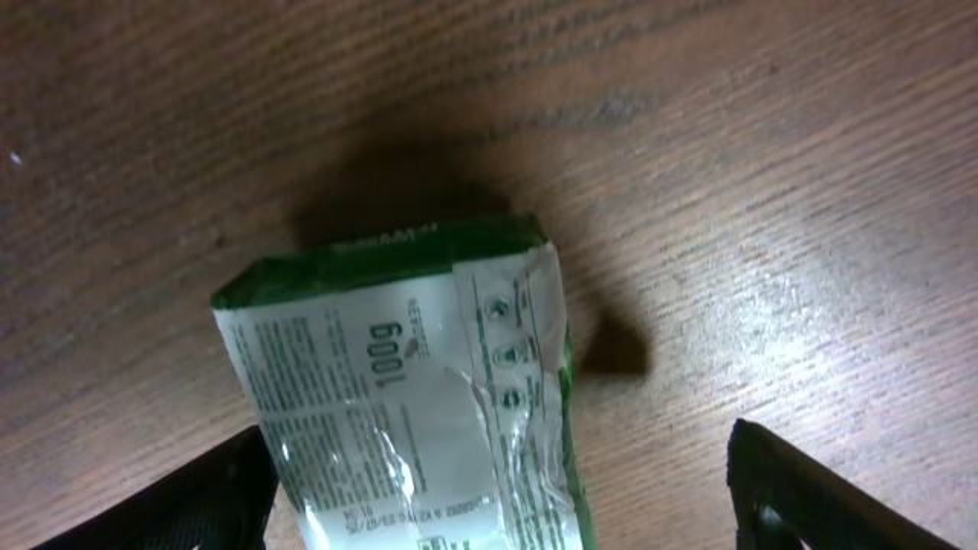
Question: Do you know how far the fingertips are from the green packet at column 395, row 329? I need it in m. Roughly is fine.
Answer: Approximately 0.04 m.

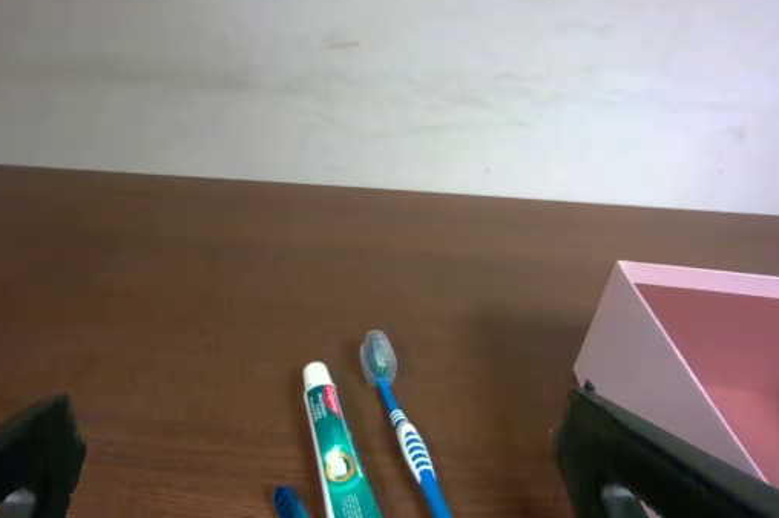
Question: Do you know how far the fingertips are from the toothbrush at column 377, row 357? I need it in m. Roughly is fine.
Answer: Approximately 0.24 m.

